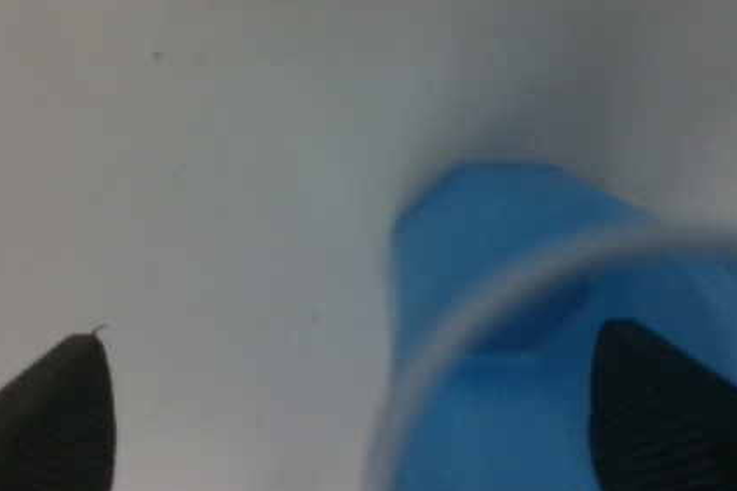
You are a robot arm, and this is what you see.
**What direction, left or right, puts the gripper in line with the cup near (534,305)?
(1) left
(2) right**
(2) right

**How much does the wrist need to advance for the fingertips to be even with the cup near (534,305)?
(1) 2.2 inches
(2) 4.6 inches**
(1) 2.2 inches

